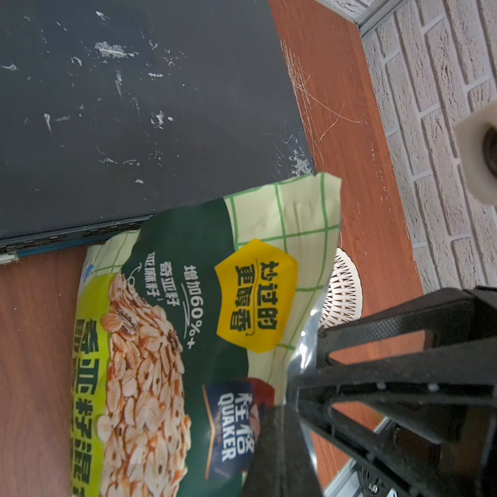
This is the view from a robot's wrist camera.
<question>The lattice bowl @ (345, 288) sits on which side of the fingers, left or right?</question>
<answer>Should be right.</answer>
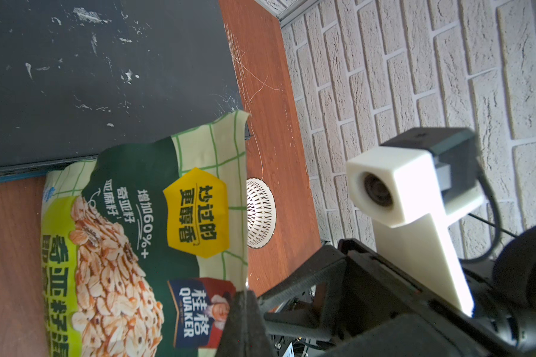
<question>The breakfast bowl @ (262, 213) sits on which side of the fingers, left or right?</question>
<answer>Should be right.</answer>
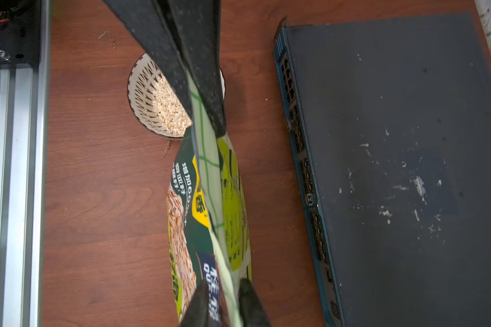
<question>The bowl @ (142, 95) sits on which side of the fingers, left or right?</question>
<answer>Should be left.</answer>
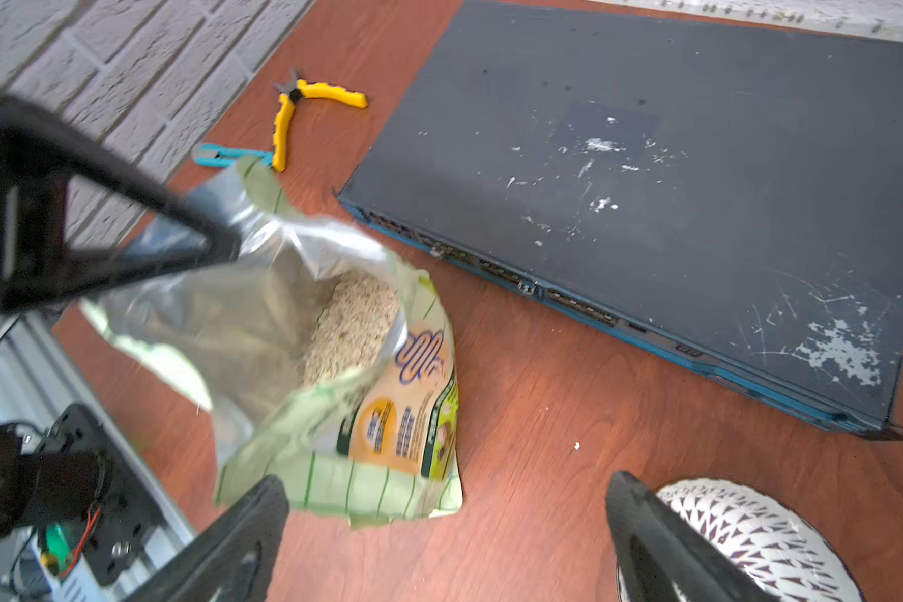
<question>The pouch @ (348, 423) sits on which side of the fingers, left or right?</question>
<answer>Should be left.</answer>
